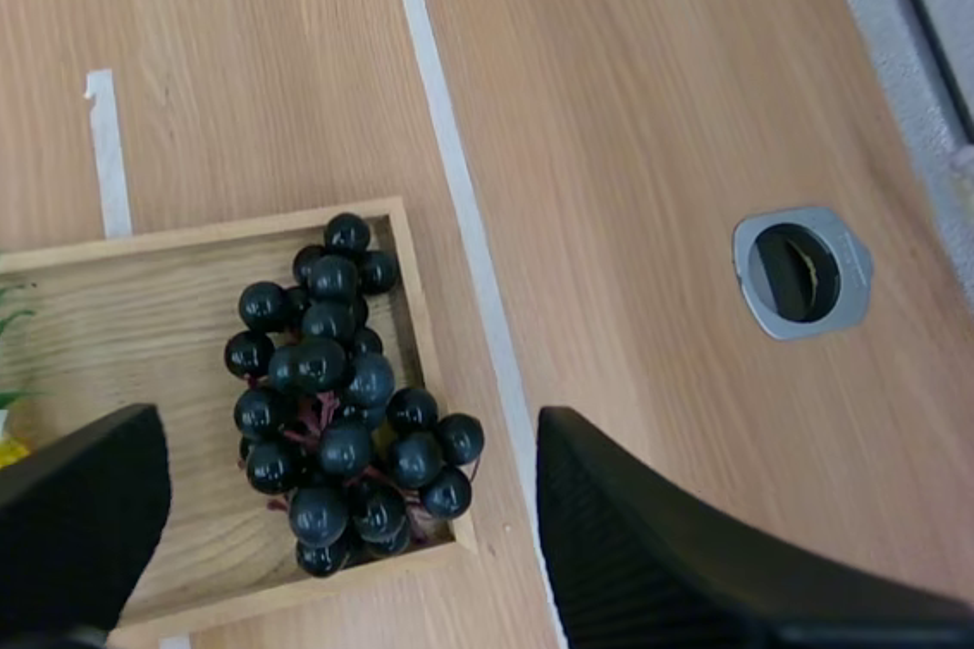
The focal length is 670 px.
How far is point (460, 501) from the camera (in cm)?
25.7
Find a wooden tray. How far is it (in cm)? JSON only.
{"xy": [135, 322], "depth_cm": 29.4}
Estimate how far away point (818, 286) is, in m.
0.365
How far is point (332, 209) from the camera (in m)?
0.304
